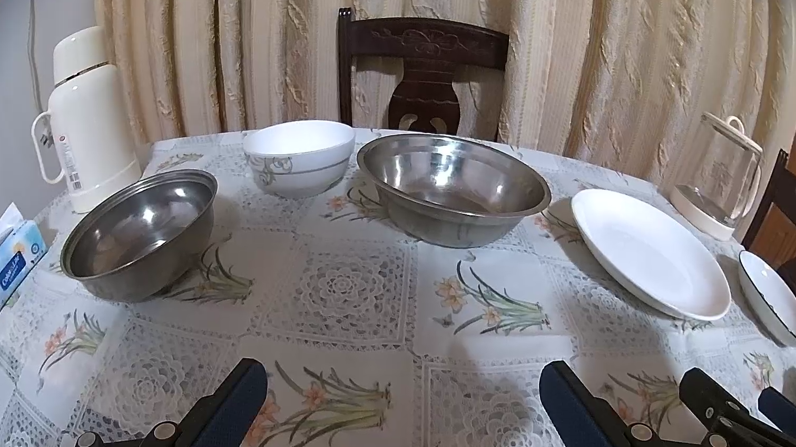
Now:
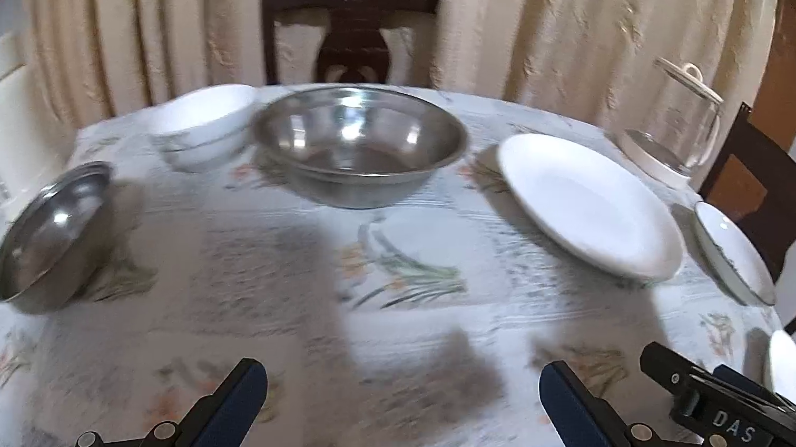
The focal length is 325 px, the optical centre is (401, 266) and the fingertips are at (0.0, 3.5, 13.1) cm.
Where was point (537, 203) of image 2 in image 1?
[604, 252]
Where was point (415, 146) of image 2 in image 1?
[501, 197]
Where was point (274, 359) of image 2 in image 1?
[381, 371]
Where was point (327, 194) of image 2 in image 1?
[427, 230]
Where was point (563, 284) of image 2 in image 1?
[629, 323]
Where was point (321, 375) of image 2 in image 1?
[427, 388]
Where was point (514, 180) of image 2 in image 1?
[587, 231]
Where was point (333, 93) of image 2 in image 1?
[429, 140]
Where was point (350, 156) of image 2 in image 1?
[439, 200]
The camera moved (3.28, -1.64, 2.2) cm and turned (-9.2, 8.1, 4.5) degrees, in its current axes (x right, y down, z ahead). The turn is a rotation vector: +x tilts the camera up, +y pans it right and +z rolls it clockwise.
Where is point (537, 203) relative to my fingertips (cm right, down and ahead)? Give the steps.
In image 1: (604, 252)
Lens distortion: too large to triangulate
Depth ≈ 27.0 cm
Right of the camera ≈ 12.2 cm
Down from the camera ≈ -5.7 cm
Offset = (right, down, depth) - fingertips = (12.2, -5.7, 27.0) - (0.0, 3.5, 13.1) = (12.2, -9.2, 13.9) cm
If I closed now, would that point be between the fingertips? no
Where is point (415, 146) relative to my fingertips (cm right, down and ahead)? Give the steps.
In image 1: (501, 197)
Lens distortion: too large to triangulate
Depth ≈ 27.0 cm
Right of the camera ≈ 1.2 cm
Down from the camera ≈ -10.5 cm
Offset = (right, down, depth) - fingertips = (1.2, -10.5, 27.0) - (0.0, 3.5, 13.1) = (1.2, -14.0, 13.9) cm
If I closed now, would that point be between the fingertips? no
